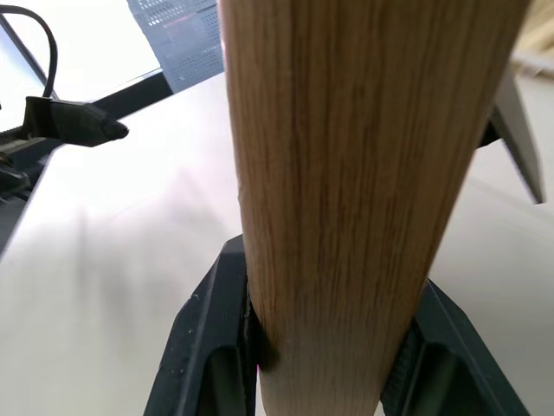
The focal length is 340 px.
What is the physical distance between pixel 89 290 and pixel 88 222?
128mm

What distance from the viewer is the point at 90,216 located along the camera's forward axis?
40.0cm

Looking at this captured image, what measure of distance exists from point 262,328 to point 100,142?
0.658 feet

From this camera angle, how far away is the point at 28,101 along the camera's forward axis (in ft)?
0.715

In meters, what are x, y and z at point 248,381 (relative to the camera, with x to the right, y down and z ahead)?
(-0.004, 0.031, 0.060)

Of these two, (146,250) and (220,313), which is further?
(146,250)

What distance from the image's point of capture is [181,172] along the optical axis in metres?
0.407

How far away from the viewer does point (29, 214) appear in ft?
1.506

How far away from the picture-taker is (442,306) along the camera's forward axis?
6.3cm

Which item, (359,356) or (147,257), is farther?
(147,257)

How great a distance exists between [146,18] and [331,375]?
101.5cm

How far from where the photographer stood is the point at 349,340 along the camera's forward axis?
0.060m

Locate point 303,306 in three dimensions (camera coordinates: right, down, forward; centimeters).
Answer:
(0.5, 1.6, 5.6)

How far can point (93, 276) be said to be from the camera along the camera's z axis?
30.1 centimetres

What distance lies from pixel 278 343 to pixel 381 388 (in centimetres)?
2.6

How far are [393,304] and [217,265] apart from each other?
34 millimetres

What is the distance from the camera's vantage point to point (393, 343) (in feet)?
0.201

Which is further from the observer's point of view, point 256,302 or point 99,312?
point 99,312

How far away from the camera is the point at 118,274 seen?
29.2cm

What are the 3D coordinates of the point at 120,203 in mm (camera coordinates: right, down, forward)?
(-180, -5, 401)

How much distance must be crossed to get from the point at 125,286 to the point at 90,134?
127 mm
